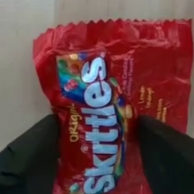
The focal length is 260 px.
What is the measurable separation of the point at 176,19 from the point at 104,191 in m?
0.07

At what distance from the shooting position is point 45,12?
0.08m

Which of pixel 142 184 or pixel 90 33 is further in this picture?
pixel 142 184

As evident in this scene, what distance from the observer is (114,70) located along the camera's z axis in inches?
3.28

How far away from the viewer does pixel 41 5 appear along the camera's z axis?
0.08 m

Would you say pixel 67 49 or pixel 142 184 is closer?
pixel 67 49

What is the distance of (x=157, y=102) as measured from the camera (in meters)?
0.09

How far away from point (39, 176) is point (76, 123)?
0.02 m

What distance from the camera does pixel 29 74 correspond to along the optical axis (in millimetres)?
87

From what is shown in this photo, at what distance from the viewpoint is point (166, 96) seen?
0.307 ft

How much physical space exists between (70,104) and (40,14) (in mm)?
32

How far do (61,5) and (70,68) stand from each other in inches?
0.91

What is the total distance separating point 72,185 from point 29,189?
3.0 cm

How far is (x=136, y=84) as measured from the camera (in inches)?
3.46

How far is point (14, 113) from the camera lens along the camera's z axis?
0.09m

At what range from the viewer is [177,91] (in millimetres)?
94

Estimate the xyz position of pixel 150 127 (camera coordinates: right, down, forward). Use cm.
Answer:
(1.8, 1.0, 9.3)

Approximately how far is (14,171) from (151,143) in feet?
0.16

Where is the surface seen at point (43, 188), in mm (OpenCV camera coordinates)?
(-16, 27, 78)

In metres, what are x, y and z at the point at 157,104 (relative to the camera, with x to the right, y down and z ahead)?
(0.021, 0.002, 0.093)
